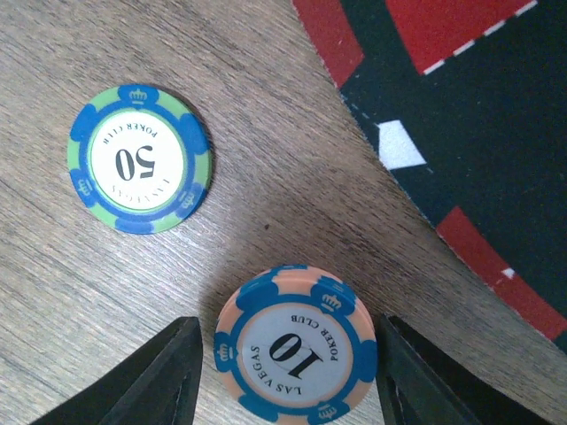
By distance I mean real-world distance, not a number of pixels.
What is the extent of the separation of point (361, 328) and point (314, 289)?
0.015 meters

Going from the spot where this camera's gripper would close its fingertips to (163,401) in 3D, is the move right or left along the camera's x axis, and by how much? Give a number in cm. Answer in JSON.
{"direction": "left", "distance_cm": 2.6}

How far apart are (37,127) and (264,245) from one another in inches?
2.83

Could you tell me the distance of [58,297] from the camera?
0.106 meters

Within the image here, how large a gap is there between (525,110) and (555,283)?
45 millimetres

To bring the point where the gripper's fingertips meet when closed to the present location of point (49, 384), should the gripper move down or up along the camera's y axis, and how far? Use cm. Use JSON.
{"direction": "down", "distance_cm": 2.2}

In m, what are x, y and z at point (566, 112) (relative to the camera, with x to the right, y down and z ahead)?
(0.067, -0.023, 0.080)

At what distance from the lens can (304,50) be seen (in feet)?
0.281

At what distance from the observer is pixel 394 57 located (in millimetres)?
81

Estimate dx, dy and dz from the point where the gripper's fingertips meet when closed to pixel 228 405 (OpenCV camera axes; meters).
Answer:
(-0.018, 0.026, 0.012)

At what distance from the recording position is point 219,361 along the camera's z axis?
0.089m

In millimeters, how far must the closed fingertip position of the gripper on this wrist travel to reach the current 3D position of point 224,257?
28

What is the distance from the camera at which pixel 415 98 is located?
83 mm

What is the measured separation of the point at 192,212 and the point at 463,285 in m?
0.076

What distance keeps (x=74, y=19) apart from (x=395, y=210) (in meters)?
0.098

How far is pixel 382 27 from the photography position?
8.0cm

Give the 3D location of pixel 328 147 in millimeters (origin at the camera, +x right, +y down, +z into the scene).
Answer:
(12, -17, 90)

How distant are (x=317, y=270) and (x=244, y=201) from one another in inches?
1.06

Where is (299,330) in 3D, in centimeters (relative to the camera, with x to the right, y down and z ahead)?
(0.4, 2.9, 8.6)

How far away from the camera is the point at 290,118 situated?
0.292 ft

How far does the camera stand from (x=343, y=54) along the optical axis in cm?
8.2

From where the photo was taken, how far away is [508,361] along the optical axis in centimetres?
9.5
